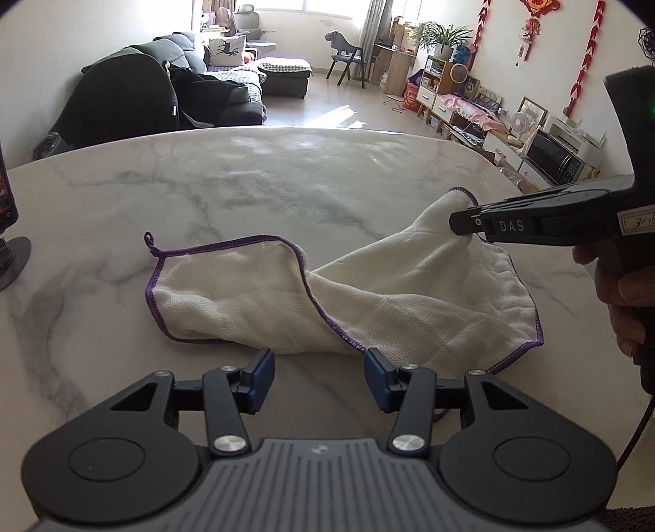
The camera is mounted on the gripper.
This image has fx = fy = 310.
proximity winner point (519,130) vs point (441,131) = Point (519,130)
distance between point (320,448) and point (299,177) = 0.316 m
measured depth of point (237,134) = 0.396 m
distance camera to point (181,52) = 1.521 m
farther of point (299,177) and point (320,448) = Point (299,177)
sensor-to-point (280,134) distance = 0.411 m
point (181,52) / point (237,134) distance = 1.986 m
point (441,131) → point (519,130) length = 0.960 m
